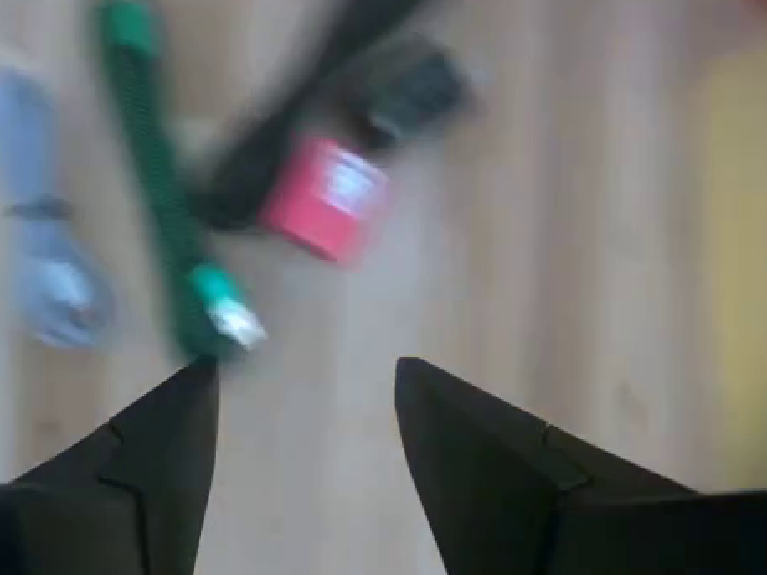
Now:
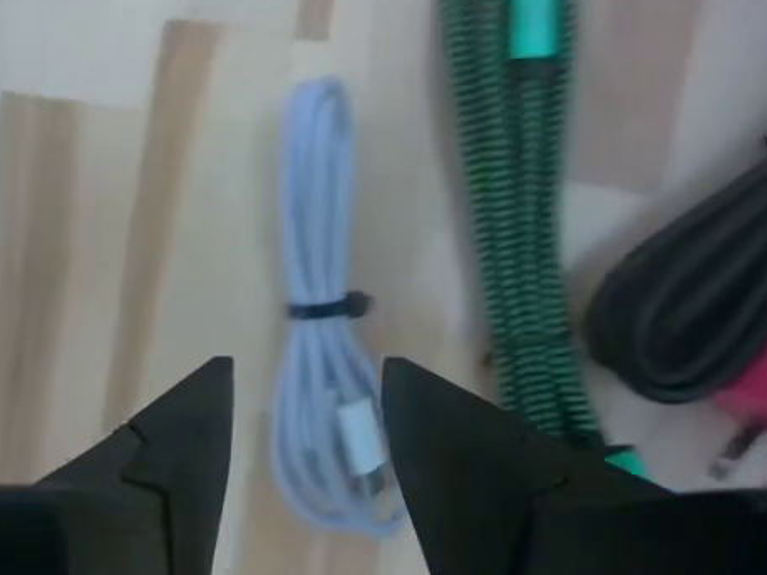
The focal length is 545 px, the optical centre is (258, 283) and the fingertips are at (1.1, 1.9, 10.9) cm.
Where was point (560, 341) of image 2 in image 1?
[179, 209]
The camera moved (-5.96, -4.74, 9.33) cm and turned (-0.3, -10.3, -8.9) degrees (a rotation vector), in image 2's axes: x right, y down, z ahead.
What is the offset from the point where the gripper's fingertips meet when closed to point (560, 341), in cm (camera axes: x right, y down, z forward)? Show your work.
Same point in image 1: (179, 209)
Lens distortion: small
Corrected for the turn = (179, 209) rotated by (0.3, 10.3, 8.9) degrees = (290, 203)
Disparity in x = 290 - 560 = -270 px
Pixels from centre = 290 - 258 = 32 px
Depth = (focal length · move right - pixels from centre · move ahead) / disparity = (545 · (-5.96) - 32 · 9.33) / (-270) = (-3248.2 - 298.56) / (-270) = -3546.76 / (-270) = 13.1 cm
Right of the camera = (x - centre x) · depth / focal length = (560 - 258) · 13.1 / 545 = 7.3 cm
Down from the camera = (y - centre y) · depth / focal length = (341 - 283) · 13.1 / 545 = 1.4 cm
Offset = (right, down, depth) - fingertips = (7.3, 1.4, 13.1) - (1.1, 1.9, 10.9) = (6.2, -0.5, 2.2) cm
Is that point where the fingertips would close? no
